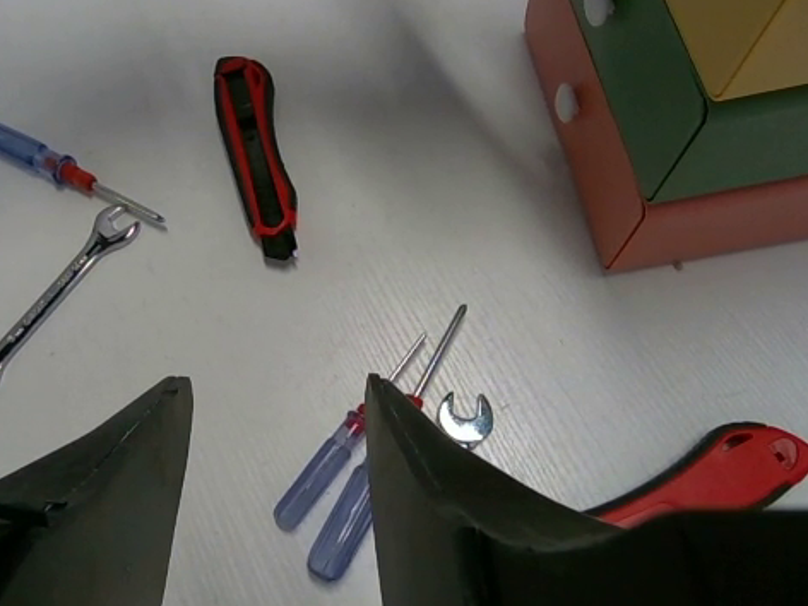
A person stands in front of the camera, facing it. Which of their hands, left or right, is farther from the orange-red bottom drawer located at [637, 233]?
right
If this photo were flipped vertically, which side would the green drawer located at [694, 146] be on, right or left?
right
